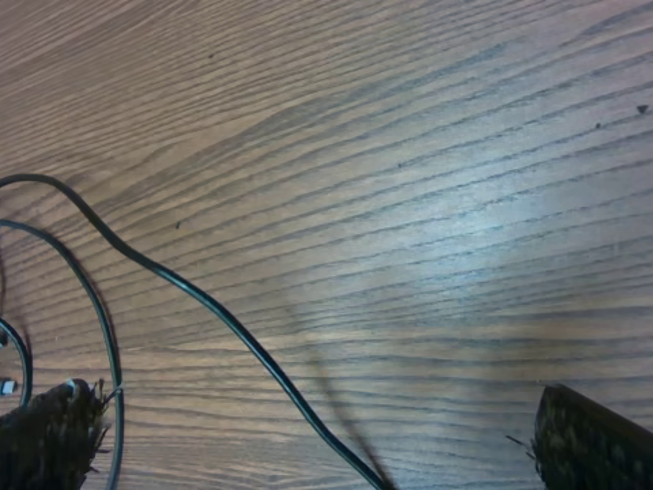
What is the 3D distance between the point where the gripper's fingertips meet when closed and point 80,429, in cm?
4.9

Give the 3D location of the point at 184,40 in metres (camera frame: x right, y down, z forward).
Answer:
(-0.085, -0.122, 0.261)

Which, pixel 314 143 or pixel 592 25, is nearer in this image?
pixel 592 25

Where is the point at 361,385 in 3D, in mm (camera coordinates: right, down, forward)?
(17, 69, 217)

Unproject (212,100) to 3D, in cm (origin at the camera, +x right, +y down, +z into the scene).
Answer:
(-6.5, -8.3, 25.3)

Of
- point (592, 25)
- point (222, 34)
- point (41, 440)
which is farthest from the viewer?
point (222, 34)

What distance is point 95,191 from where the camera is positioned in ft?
0.93

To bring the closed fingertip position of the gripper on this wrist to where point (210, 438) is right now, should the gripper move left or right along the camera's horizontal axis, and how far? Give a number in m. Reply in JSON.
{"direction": "left", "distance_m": 0.065}

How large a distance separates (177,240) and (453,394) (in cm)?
17.2

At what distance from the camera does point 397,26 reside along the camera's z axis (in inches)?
8.44

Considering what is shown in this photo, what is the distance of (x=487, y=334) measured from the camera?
196 millimetres

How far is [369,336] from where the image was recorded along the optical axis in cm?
21.6

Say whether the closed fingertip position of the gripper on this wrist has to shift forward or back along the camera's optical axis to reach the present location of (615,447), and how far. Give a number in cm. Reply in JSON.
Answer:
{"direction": "back", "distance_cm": 2.3}

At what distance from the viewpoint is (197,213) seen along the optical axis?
0.25m

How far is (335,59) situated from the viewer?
0.23 meters

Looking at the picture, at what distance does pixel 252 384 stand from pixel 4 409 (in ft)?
0.68

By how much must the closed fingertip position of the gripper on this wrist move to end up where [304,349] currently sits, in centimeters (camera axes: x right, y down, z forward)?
(-1.1, 1.9, 13.3)

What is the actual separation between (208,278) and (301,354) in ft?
0.23

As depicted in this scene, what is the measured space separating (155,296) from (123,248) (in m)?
0.04

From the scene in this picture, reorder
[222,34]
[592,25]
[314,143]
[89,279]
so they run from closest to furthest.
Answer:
[592,25] < [314,143] < [222,34] < [89,279]

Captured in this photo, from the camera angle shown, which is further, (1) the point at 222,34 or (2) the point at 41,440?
(1) the point at 222,34

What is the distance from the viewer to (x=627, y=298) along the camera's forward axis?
0.18 m

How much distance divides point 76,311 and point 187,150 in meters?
0.13

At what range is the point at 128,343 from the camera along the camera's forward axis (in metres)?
0.27

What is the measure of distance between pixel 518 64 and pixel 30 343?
34.4cm

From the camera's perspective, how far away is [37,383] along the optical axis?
0.30 m

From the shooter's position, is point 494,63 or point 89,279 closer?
point 494,63
